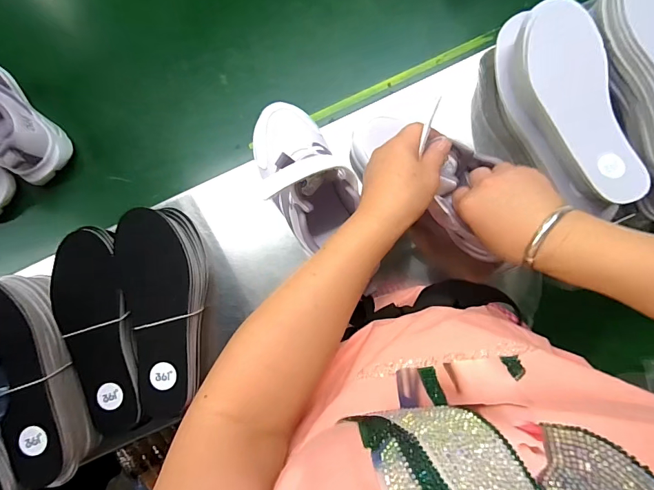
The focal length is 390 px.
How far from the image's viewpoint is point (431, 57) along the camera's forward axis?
478 millimetres

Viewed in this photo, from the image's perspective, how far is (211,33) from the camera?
1.541ft

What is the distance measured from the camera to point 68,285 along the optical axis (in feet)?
1.322

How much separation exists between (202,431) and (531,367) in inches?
8.15

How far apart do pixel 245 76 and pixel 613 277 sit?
0.422 metres

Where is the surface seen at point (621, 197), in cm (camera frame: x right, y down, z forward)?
(25.3, -4.1, 35.1)

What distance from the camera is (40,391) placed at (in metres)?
0.359

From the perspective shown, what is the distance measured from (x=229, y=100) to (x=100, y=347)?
1.059ft

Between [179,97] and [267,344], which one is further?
[179,97]

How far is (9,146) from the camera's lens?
38.8 centimetres

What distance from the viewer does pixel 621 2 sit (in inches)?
14.06

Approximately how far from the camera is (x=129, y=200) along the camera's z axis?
47.5 cm

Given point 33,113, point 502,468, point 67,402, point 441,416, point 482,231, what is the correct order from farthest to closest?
point 33,113, point 67,402, point 482,231, point 441,416, point 502,468

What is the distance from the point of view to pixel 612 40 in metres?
0.372

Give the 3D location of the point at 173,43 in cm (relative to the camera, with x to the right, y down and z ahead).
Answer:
(-18.6, -24.5, 46.6)

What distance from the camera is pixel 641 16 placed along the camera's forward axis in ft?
1.152

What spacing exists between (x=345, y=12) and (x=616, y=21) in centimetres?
27.4

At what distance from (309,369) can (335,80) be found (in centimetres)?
35.7

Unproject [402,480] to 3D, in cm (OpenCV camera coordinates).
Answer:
(3.1, 9.7, 16.3)

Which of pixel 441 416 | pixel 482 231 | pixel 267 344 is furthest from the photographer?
pixel 482 231

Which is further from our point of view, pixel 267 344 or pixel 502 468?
pixel 267 344

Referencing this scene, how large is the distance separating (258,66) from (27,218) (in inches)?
14.00

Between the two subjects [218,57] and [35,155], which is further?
[218,57]
